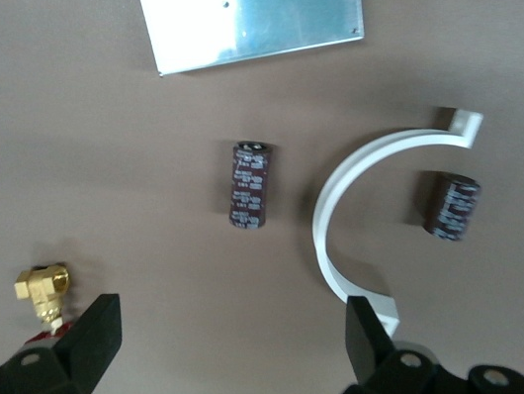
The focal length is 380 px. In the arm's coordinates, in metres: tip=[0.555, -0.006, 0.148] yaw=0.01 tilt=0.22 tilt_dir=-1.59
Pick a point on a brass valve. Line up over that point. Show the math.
Brass valve: pixel (42, 285)
Where the gripper would land: (244, 203)
Offset right in the image ~ -0.173 m
Offset up in the image ~ -0.075 m
Image right, in the arm's axes = (cos(yaw), sin(yaw)) = (cos(0.01), sin(0.01)) = (1.000, 0.010)
Image up, in the arm's axes = (-sin(yaw), cos(yaw)) = (-0.010, 1.000)
Move = offset right * image right + offset up * image up = -0.173 * (1.000, 0.010) + (-0.075) * (-0.010, 1.000) = (-0.172, -0.077) m
Goal = tip + move = (0.555, -0.006) + (-0.172, -0.077) = (0.383, -0.083) m
Distance to move = sqrt((-0.172)**2 + (-0.077)**2) = 0.188 m
Lined up to begin with (within 0.02 m)? 0.188 >= 0.02, so no
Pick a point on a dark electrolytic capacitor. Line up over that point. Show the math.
Dark electrolytic capacitor: pixel (250, 156)
Where the gripper would land: (244, 203)
Offset right in the image ~ 0.005 m
Offset up in the image ~ 0.036 m
Image right, in the arm's axes = (cos(yaw), sin(yaw)) = (cos(0.01), sin(0.01)) = (1.000, 0.010)
Image up, in the arm's axes = (-sin(yaw), cos(yaw)) = (-0.010, 1.000)
Move = offset right * image right + offset up * image up = 0.005 * (1.000, 0.010) + 0.036 * (-0.010, 1.000) = (0.005, 0.036) m
Goal = tip + move = (0.555, -0.006) + (0.005, 0.036) = (0.560, 0.030) m
Distance to move = sqrt(0.005**2 + 0.036**2) = 0.036 m
Lined up to begin with (within 0.02 m)? 0.036 >= 0.02, so no
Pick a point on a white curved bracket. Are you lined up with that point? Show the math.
White curved bracket: pixel (462, 133)
Where the gripper would land: (244, 203)
Offset right in the image ~ 0.156 m
Offset up in the image ~ 0.050 m
Image right, in the arm's axes = (cos(yaw), sin(yaw)) = (cos(0.01), sin(0.01)) = (1.000, 0.010)
Image up, in the arm's axes = (-sin(yaw), cos(yaw)) = (-0.010, 1.000)
Move = offset right * image right + offset up * image up = 0.156 * (1.000, 0.010) + 0.050 * (-0.010, 1.000) = (0.155, 0.052) m
Goal = tip + move = (0.555, -0.006) + (0.155, 0.052) = (0.710, 0.046) m
Distance to move = sqrt(0.155**2 + 0.052**2) = 0.163 m
Lined up (within 0.02 m)? 0.163 >= 0.02, so no
